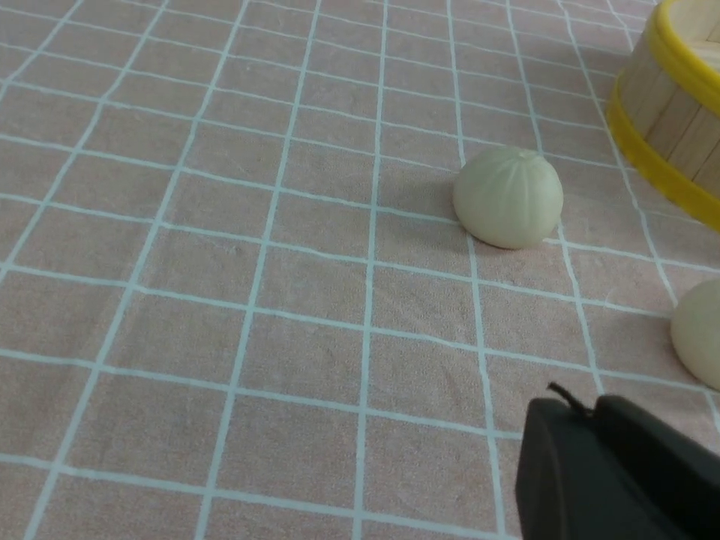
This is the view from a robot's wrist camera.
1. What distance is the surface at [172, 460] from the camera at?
~21.7 cm
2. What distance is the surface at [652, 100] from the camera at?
~40.0 cm
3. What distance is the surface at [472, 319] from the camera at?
~29.5 cm
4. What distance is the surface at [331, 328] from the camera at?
~27.4 cm
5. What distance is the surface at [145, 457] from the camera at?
~21.6 cm
